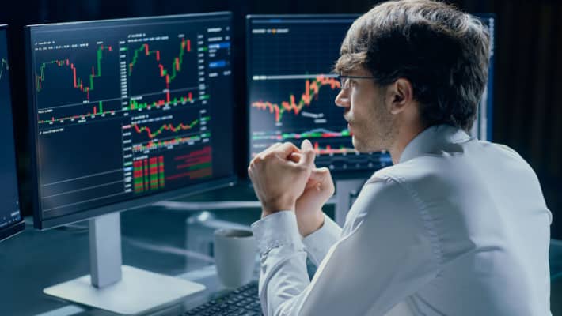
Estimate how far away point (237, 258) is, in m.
1.785
